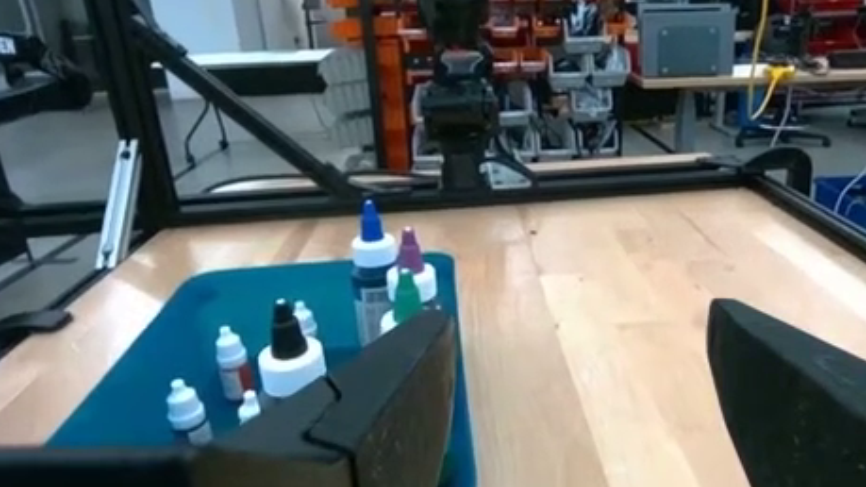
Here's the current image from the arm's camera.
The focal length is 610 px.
How far is the black cap near column 289, row 346 from the fingertips, broken down into sideways, up-down and forward-back (centimetres)? left by 11.1, then down by 8.8, then forward by 13.0
Under 40 centimeters from my fingertips to the bottle near column 185, row 406? yep
The purple cap near column 412, row 251 within 11 centimeters of the fingers' ends? nope
